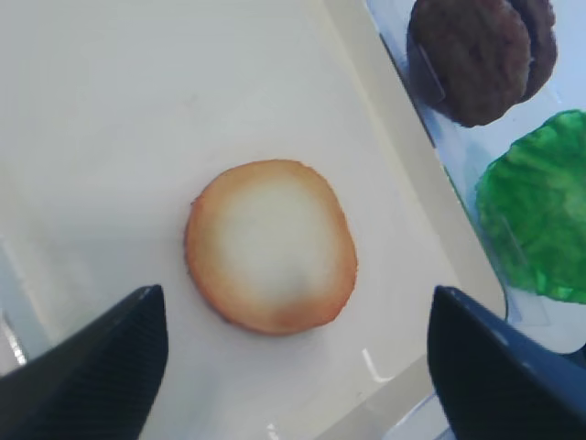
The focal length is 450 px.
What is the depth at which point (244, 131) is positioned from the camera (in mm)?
259

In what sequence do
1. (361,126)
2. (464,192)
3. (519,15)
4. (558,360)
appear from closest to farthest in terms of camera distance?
1. (558,360)
2. (519,15)
3. (361,126)
4. (464,192)

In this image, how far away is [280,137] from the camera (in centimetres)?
26.8

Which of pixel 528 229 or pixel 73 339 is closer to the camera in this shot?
pixel 73 339

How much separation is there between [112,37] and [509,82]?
8.51 inches

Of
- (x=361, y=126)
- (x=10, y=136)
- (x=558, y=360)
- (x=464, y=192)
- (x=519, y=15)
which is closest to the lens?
(x=558, y=360)

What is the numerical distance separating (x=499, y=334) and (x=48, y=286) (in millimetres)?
187

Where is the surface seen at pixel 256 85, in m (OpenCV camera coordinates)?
(-0.022, -0.068, 0.269)

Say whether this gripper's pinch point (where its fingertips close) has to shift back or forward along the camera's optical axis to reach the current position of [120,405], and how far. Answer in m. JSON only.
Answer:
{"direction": "back", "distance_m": 0.025}

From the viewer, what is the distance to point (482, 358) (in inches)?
3.62

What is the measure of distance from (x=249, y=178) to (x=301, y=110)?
67mm

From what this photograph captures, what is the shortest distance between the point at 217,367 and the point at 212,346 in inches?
0.41

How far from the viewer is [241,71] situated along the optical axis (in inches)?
10.48

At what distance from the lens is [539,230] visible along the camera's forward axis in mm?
302

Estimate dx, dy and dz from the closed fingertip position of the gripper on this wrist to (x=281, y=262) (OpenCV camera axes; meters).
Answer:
(-0.007, 0.004, 0.106)

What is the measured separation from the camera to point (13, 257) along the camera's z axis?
0.650ft

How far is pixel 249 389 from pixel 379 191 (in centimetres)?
14.2

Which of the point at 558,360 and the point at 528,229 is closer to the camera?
the point at 558,360

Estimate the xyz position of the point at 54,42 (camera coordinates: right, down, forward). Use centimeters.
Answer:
(-12.0, -7.8, 22.6)

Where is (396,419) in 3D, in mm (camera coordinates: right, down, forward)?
(55, 118, 244)

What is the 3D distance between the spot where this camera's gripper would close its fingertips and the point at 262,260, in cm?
10.4

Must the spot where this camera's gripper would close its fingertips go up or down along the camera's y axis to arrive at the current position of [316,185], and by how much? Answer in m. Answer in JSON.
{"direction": "up", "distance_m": 0.036}

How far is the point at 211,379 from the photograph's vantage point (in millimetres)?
224

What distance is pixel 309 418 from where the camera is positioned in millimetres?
241

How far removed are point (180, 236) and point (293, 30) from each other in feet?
0.492

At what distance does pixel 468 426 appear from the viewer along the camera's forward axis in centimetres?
9.9

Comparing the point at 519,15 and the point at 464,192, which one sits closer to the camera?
the point at 519,15
